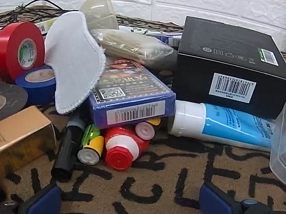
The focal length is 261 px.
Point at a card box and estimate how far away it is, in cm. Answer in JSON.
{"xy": [131, 98], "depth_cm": 17.1}
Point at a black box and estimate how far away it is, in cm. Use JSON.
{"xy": [229, 66], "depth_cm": 18.5}
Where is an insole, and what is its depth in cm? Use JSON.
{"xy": [73, 66], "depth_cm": 22.2}
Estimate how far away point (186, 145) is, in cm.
19.1
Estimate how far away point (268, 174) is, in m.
0.168
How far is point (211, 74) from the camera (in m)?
0.193
